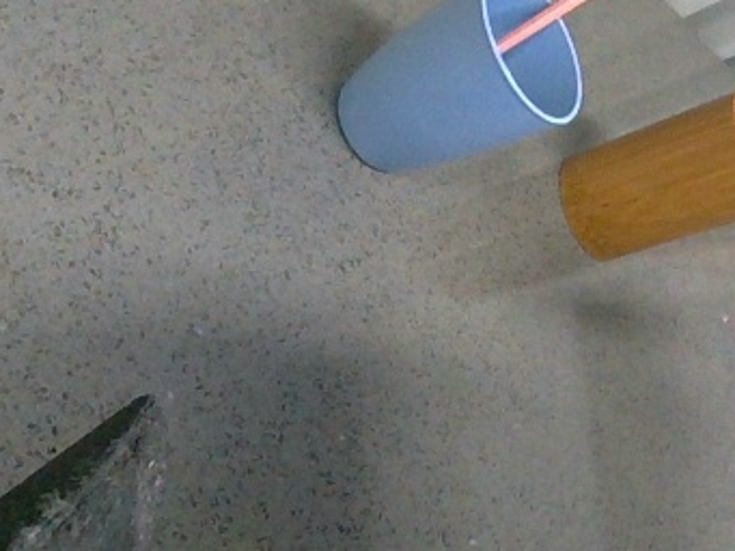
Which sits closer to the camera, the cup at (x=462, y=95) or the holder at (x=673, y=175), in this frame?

The cup.

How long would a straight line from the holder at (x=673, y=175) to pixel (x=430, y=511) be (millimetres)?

Approx. 272 mm.

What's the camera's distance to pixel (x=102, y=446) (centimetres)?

Approx. 8.9 cm.

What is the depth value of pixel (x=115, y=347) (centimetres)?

Approx. 30.7 cm.

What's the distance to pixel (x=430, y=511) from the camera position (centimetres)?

Approx. 40.0 cm.

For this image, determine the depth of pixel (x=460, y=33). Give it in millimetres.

Approx. 362 mm.

